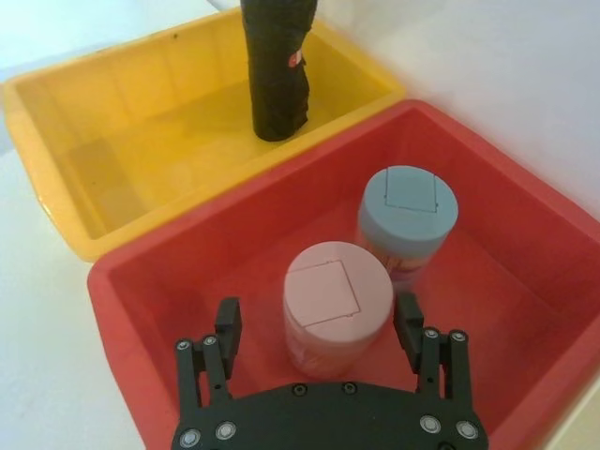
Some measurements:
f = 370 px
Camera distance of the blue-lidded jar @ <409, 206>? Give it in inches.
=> Around 7.6 inches
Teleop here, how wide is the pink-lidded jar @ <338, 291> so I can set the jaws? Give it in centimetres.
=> Around 4.7 centimetres
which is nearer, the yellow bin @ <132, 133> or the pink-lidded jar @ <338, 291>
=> The pink-lidded jar
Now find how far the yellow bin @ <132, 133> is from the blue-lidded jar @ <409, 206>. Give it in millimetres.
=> Around 262 millimetres
